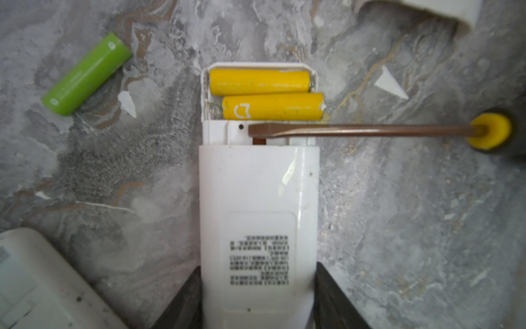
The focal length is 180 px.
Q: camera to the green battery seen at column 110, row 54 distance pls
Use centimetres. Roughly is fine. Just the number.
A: 8
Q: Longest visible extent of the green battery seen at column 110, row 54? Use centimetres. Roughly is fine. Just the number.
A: 4
